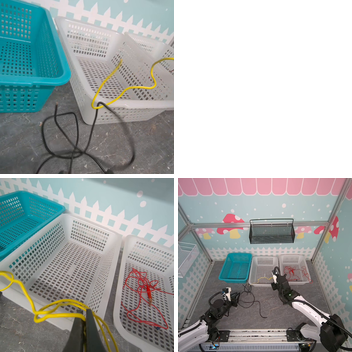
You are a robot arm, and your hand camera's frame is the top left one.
pixel (x=155, y=4) depth: 647 mm.
viewer distance to pixel (x=34, y=4): 485 mm.
sensor-to-pixel (x=115, y=9) distance: 596 mm.
sensor-to-pixel (x=37, y=4) distance: 489 mm.
pixel (x=32, y=87) distance from lens: 219 mm.
pixel (x=97, y=136) distance from lens: 295 mm.
